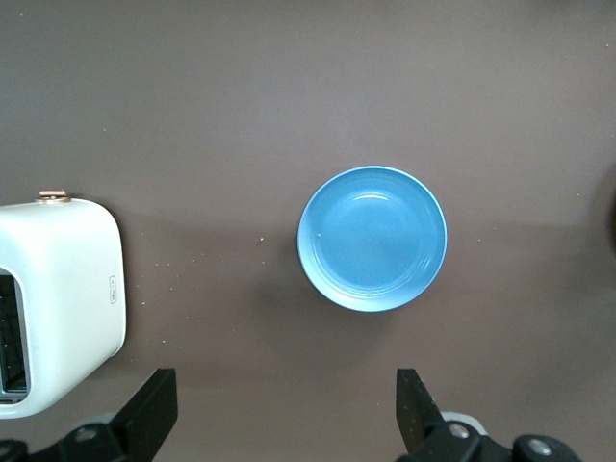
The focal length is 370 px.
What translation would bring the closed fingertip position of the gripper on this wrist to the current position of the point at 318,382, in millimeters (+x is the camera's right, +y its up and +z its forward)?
(21, -159, 395)

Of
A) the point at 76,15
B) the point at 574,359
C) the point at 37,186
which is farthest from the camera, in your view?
the point at 574,359

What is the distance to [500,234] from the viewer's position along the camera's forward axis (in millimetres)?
519

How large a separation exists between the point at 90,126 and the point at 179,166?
0.130m

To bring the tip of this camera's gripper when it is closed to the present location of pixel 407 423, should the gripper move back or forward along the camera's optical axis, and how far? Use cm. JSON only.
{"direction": "back", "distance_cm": 3.2}

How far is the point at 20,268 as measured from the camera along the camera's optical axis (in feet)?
1.188

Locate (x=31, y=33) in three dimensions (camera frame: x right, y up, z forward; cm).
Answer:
(-36.3, 26.2, 48.2)

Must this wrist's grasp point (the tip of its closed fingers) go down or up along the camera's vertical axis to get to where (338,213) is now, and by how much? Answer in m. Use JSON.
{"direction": "up", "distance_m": 0.092}

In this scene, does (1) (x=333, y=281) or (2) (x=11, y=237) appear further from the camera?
(1) (x=333, y=281)

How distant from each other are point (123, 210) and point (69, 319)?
0.169 meters

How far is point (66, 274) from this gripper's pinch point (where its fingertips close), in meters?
0.347

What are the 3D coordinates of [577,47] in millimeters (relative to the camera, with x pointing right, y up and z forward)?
(343, 242, 478)

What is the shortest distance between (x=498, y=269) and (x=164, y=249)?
47.5 centimetres

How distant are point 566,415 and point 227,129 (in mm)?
654

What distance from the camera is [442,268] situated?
52.7 centimetres

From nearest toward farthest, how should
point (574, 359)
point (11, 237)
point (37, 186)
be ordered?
point (11, 237) < point (37, 186) < point (574, 359)

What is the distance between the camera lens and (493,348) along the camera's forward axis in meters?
0.547

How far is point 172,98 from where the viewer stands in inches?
19.42

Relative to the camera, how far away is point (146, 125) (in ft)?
1.637

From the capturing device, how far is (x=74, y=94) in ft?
1.620

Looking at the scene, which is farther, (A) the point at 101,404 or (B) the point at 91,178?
(A) the point at 101,404

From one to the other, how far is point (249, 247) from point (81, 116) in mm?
286

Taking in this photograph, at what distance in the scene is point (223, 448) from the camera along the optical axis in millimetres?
579

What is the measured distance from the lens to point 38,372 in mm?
381

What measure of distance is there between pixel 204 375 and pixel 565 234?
1.838ft

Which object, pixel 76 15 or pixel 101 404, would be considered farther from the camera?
pixel 101 404

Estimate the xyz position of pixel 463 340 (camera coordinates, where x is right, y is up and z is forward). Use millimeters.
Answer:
(224, -155, 545)
